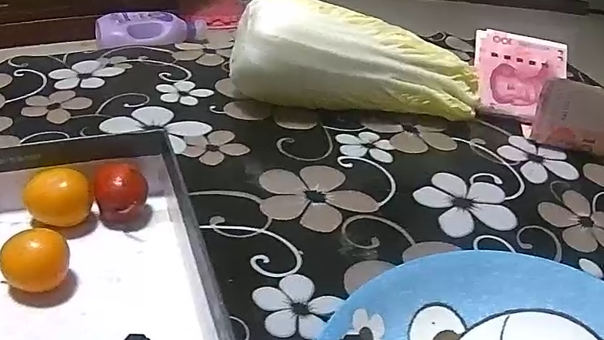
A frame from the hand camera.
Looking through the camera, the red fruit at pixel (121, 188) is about 30.9 cm away.
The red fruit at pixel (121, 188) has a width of 2.9 cm.
